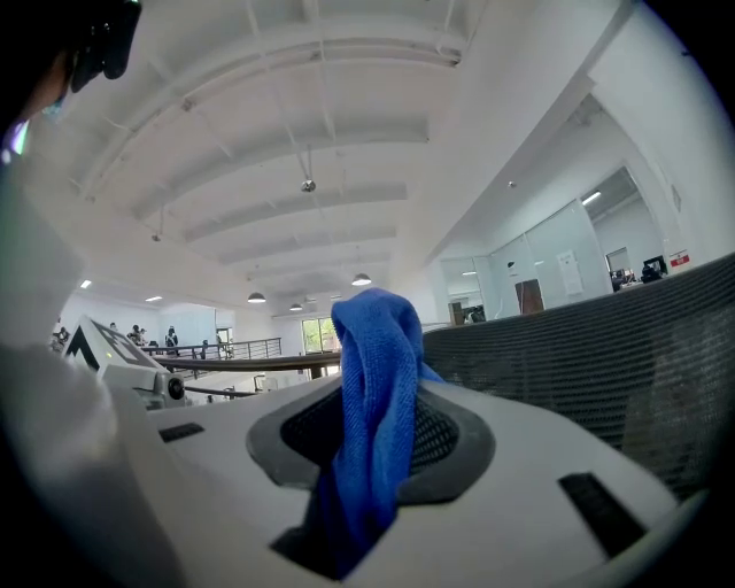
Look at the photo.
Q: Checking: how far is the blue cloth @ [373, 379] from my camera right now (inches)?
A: approx. 2.8 in
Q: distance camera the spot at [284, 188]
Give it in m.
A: approx. 2.758 m
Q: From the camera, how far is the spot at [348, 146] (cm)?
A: approx. 207.6 cm
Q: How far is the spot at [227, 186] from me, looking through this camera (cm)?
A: approx. 228.9 cm
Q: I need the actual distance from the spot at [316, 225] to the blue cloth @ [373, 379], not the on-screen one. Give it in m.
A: approx. 4.293 m
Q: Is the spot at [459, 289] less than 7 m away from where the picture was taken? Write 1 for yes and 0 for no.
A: 1
